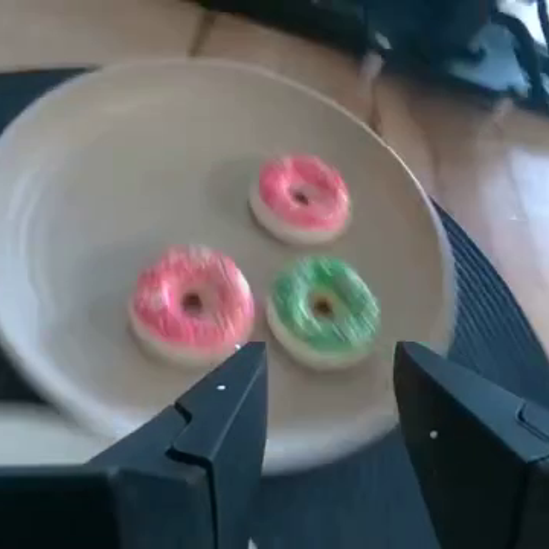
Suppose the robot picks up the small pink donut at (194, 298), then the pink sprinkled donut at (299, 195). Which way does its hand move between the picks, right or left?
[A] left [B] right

[B] right

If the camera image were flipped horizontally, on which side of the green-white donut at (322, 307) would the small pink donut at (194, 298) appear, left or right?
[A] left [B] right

[B] right

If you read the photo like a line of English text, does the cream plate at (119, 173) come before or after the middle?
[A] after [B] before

[B] before

